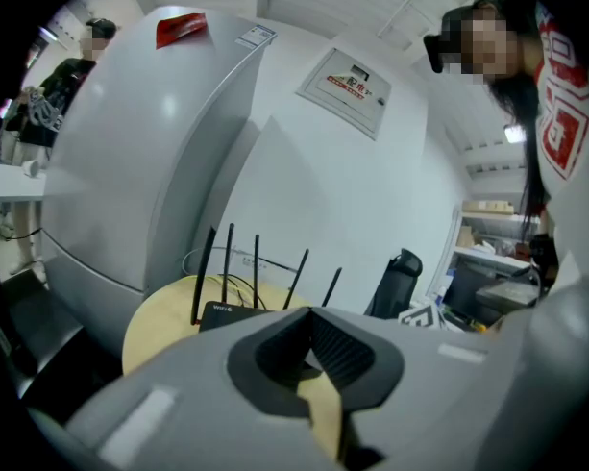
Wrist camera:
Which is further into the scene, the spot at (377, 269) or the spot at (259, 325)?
the spot at (377, 269)
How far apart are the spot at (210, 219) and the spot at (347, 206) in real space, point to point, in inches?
27.6 inches
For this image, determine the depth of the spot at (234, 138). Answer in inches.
26.7 inches
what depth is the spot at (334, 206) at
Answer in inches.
24.6 inches
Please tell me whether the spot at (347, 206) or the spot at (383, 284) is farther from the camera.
the spot at (383, 284)
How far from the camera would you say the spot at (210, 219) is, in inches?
28.4 inches
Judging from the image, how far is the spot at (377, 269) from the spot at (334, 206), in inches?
16.9 inches
